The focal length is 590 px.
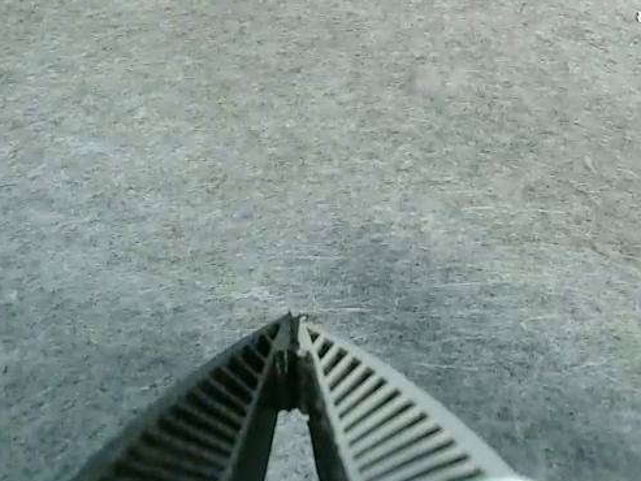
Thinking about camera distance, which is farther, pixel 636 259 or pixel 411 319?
pixel 636 259

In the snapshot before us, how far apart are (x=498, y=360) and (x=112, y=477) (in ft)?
0.519

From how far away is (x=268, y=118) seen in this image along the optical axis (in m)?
0.293

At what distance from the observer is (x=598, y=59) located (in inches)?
13.16

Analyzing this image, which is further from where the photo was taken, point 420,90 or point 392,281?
point 420,90

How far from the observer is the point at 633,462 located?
0.617 ft

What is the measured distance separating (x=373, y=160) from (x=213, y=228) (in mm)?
82

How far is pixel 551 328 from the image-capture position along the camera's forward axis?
0.219 metres

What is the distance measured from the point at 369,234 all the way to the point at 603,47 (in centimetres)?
20.6

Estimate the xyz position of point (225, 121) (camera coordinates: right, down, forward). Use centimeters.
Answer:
(-4.7, -5.9, 29.1)

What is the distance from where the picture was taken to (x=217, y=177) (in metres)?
0.266

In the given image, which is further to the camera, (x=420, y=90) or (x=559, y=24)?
(x=559, y=24)

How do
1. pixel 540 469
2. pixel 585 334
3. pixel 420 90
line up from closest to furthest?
pixel 540 469
pixel 585 334
pixel 420 90

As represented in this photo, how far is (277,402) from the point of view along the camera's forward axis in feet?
0.397

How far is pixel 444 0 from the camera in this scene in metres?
0.371

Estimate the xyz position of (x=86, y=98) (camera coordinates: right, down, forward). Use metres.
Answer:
(-0.118, -0.072, 0.299)

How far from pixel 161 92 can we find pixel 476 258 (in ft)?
0.589

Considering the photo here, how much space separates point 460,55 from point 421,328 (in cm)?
18.4

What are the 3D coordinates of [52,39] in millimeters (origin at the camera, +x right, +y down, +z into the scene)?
(-150, -112, 332)

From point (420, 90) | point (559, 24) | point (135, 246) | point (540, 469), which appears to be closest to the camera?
point (540, 469)

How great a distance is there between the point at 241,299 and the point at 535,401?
0.111m

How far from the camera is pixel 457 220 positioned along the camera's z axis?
253 mm

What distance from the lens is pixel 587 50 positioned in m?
0.341
